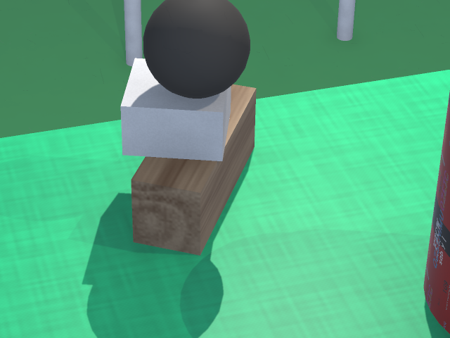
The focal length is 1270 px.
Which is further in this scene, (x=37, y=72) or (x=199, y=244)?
(x=37, y=72)

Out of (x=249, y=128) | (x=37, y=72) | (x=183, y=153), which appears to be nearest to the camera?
(x=183, y=153)

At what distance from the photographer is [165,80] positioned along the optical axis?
496mm

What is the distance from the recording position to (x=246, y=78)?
2130 millimetres

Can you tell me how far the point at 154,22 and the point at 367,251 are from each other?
12.8cm

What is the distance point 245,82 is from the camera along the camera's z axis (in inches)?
83.41

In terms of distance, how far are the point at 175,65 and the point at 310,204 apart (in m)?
0.099

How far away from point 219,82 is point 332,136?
11.2cm

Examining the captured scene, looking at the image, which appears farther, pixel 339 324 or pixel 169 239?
pixel 169 239

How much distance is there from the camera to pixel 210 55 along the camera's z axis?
0.486m

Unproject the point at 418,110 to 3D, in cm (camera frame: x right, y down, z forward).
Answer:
(9.3, -2.8, 61.2)

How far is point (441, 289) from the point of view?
470 millimetres

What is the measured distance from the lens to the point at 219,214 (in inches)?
21.19

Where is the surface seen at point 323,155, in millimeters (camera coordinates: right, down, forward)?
(45, -6, 579)

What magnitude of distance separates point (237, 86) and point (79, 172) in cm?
8.0

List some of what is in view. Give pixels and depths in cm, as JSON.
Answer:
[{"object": "block", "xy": [171, 120], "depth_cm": 50.9}]

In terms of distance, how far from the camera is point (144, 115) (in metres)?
0.509

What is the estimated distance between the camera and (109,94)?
6.836 ft
